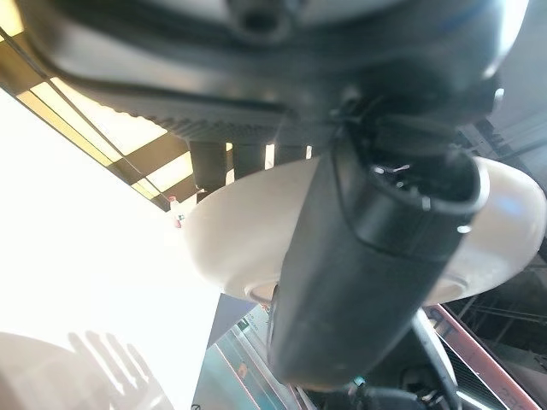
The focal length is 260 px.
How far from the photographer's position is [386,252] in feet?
0.162

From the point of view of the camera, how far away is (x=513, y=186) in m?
0.085

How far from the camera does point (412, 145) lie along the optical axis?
0.055 m

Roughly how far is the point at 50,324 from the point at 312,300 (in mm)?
215

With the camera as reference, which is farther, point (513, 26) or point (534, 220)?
point (534, 220)

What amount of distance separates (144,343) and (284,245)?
0.272 m

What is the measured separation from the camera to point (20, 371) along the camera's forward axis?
0.139 m

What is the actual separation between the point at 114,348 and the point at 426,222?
0.281m

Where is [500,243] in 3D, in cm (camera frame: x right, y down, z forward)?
(8.1, 1.1, 9.9)

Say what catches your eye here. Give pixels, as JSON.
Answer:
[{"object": "plate", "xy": [224, 231]}]

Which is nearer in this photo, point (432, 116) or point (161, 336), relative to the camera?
point (432, 116)

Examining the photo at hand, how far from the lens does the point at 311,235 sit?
0.066 meters

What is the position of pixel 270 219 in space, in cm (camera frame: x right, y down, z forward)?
(-0.5, 0.1, 8.3)

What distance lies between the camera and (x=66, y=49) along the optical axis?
42 mm

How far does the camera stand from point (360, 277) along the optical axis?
2.13 inches

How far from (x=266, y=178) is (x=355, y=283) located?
0.041 metres

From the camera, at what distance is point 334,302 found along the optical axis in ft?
0.201

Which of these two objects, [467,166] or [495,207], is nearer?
[467,166]
